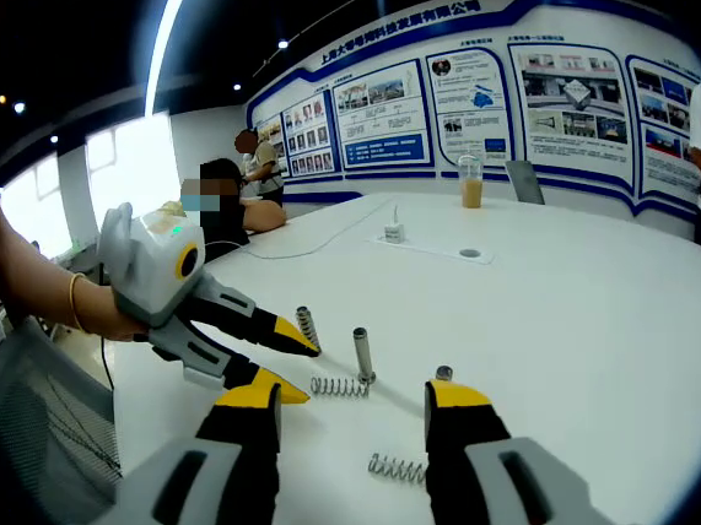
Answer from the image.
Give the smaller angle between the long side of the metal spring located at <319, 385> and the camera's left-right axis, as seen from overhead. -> 8°
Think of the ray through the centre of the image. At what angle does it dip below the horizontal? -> 23°
